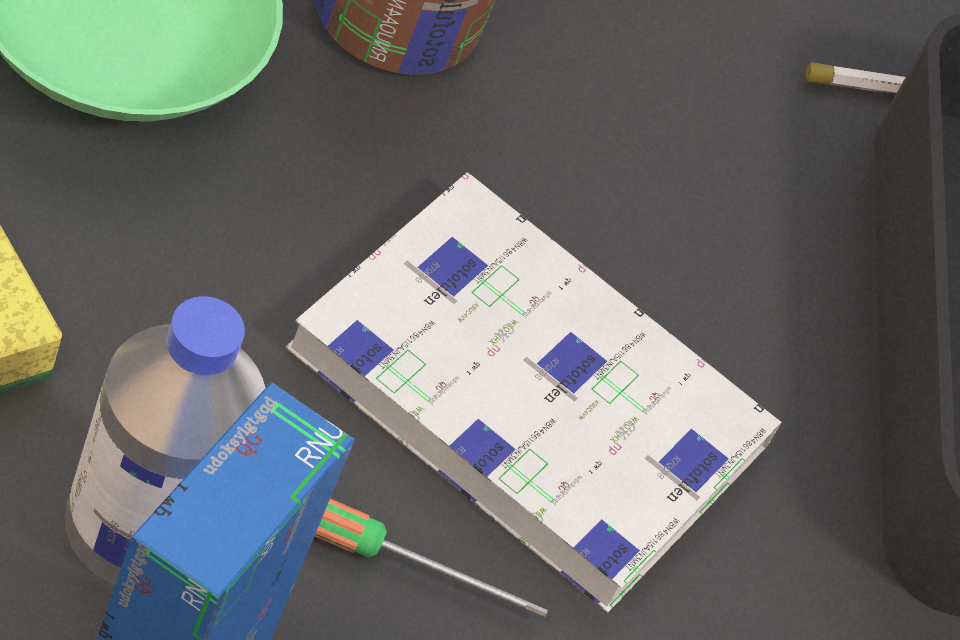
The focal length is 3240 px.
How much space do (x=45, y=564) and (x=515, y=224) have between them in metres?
0.298

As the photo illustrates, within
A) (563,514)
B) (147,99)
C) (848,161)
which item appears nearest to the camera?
(563,514)

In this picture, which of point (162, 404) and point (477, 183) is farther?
point (477, 183)

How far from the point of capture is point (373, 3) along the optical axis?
5.211 ft

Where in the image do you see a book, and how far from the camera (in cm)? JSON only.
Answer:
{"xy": [534, 388], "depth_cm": 150.7}

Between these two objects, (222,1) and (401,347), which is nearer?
(401,347)

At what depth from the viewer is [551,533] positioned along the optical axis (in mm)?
1467

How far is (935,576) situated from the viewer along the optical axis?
4.939 ft

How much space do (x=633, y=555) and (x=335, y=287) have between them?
0.618 feet

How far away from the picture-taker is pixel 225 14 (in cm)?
160.0

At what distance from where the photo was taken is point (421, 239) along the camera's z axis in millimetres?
1541

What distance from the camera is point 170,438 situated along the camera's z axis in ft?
4.357

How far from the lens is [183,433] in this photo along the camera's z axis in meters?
1.328

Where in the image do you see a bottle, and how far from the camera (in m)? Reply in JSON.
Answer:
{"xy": [156, 425], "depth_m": 1.327}

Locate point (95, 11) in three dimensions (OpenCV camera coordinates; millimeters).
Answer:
(-189, -152, 1595)

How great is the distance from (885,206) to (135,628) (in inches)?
21.80

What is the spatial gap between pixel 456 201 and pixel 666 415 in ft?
0.485

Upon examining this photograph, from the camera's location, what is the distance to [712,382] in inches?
60.52

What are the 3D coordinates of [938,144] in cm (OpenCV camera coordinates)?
(22.5, -8.6, 159.2)
